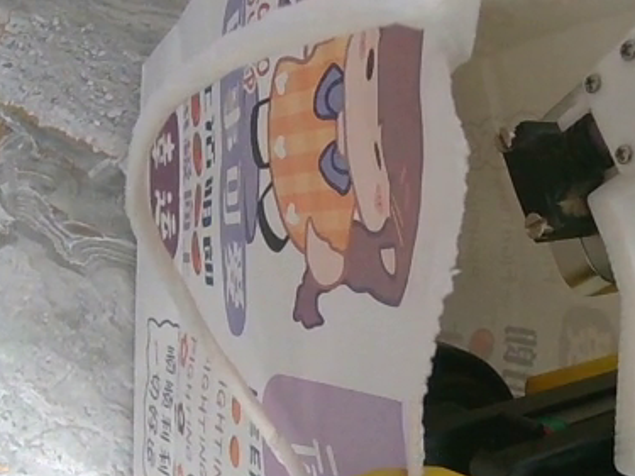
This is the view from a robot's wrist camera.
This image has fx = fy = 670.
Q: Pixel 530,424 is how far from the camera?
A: Approximately 5.0 inches.
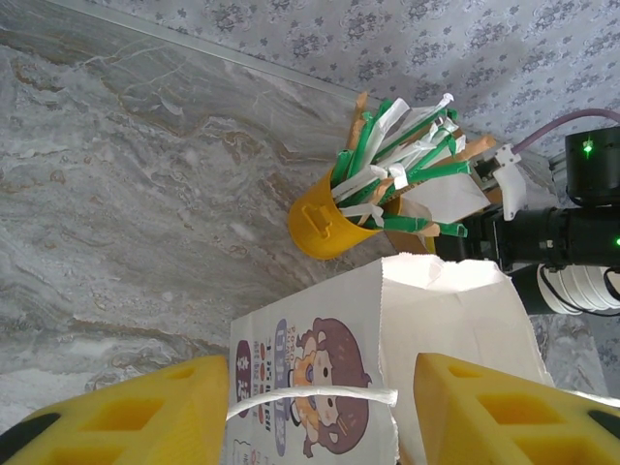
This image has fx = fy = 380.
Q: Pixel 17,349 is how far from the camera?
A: Approximately 13.0 inches.
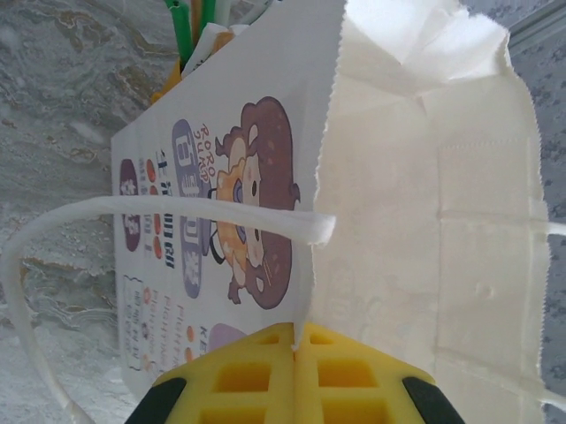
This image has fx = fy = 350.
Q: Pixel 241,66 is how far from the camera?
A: Approximately 4.5 inches.
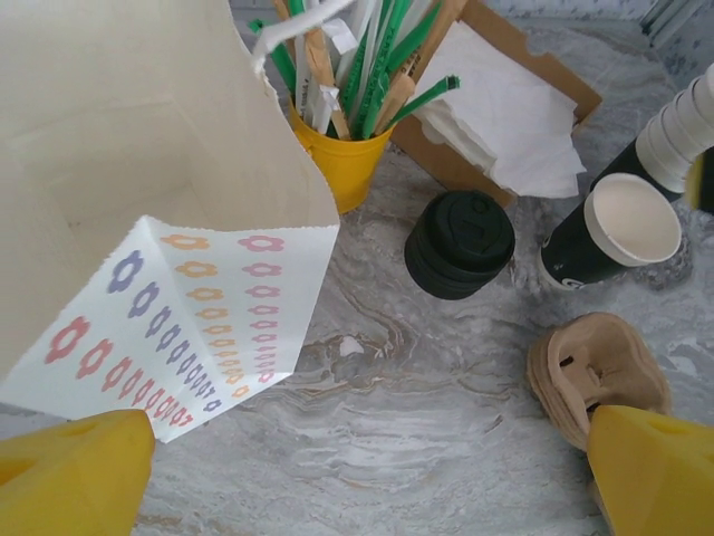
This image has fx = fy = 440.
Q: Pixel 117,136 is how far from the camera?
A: Approximately 13.1 inches.
